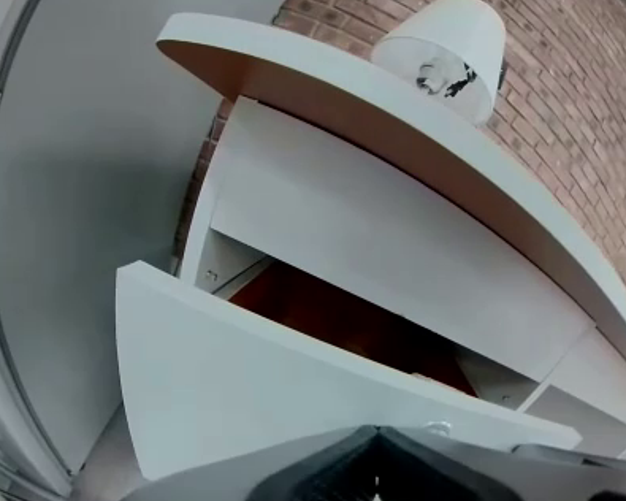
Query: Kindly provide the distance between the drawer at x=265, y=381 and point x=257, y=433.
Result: 3.1 centimetres
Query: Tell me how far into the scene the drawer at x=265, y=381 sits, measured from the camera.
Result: 9.8 centimetres
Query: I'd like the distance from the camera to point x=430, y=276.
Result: 13.6 centimetres
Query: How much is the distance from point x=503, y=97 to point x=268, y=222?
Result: 88.6 centimetres
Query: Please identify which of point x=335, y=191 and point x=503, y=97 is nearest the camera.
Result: point x=335, y=191
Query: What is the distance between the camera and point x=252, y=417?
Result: 9.9 centimetres
